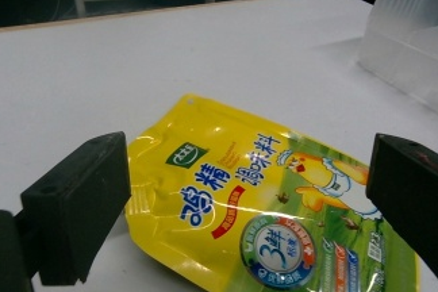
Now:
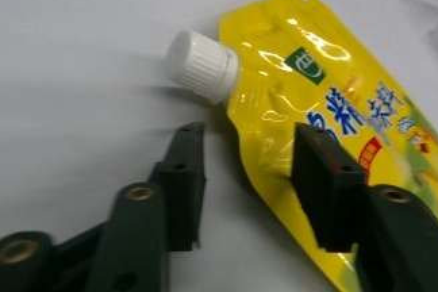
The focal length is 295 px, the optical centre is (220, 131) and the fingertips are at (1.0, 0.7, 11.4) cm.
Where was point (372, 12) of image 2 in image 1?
[291, 74]
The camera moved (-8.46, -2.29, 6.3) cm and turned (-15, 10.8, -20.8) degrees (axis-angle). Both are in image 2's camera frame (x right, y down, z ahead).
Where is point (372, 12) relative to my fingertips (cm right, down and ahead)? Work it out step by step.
In image 1: (291, 74)
Lens distortion: small
With the camera's turn undone = (291, 74) rotated by (15, -10.8, 20.8) degrees = (269, 14)
Disparity in x = 269 - 372 = -103 px
Pixels from centre = 269 - 220 = 49 px
Depth = (focal length · move right - pixels from centre · move ahead) / disparity = (295 · (-8.46) - 49 · 6.3) / (-103) = (-2495.7 - 308.7) / (-103) = -2804.4 / (-103) = 27.2 cm
Right of the camera ≈ 14.1 cm
Down from the camera ≈ -11.1 cm
Offset = (right, down, depth) - fingertips = (14.1, -11.1, 27.2) - (1.0, 0.7, 11.4) = (13.1, -11.8, 15.8) cm
Between the fingers? no
